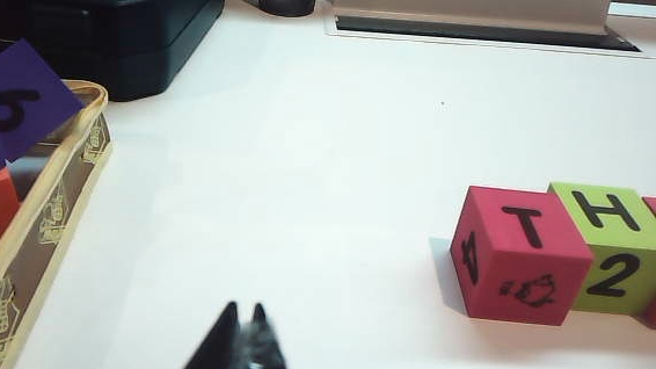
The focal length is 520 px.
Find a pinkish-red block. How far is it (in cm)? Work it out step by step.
Position in the image: (523, 257)
Edges: (451, 249), (591, 262)
Size in pixels = sqrt((591 - 451)**2 + (262 - 249)**2) = 141 px
Physical size ~ 7.6 cm
Distance = focal length * physical size / size in pixels = 520 * 7.6 / 141 = 28.0 cm
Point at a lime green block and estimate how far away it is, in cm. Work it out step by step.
Position in the image: (613, 218)
Edges: (602, 187), (602, 311)
Size in pixels = 311 - 187 = 124 px
Physical size ~ 6.9 cm
Distance = focal length * physical size / size in pixels = 520 * 6.9 / 124 = 28.9 cm
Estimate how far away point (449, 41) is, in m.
0.630
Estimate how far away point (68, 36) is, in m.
0.416
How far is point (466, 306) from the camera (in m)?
0.286
